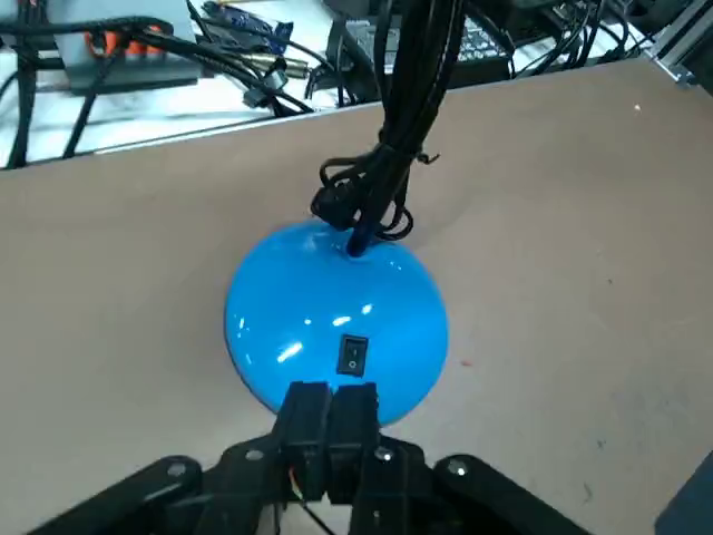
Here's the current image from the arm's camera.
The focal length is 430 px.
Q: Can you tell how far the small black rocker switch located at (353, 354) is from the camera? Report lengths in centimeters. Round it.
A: It's 23 centimeters away.
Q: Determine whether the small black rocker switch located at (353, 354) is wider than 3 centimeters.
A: No.
